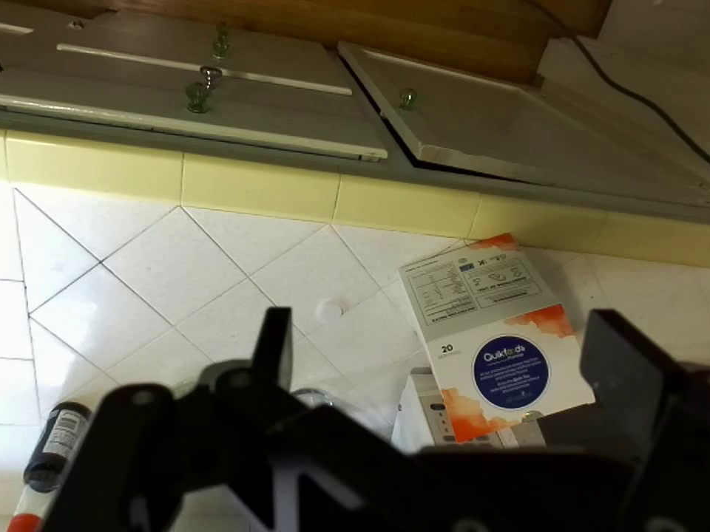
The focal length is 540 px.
i need the depth for pixel 348,244
[cm] Reply in plain English. About 61 cm from the camera.
camera to pixel 163,253 distance pls
[cm] Reply in plain English. Maybe 58 cm.
Along the viewing direction, how far away is pixel 109,117 (cm)? Reply in plain English. 56 cm.
pixel 696,25 further from lens than pixel 100,100
True or false? true
What's the depth to pixel 293,47 (cm)? Reply in plain English. That's 119 cm.
